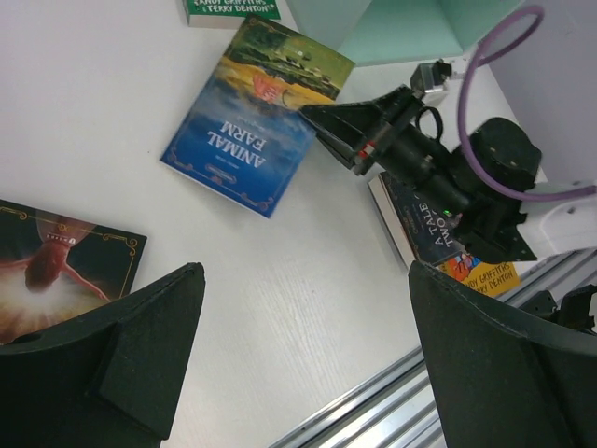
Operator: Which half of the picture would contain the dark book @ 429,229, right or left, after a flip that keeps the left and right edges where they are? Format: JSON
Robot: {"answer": "right"}
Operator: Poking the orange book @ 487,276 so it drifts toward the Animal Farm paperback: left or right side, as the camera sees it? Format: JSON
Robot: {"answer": "right"}
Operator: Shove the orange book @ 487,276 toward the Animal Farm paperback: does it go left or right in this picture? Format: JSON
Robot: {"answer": "left"}
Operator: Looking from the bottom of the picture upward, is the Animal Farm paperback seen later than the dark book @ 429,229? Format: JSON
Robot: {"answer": "yes"}
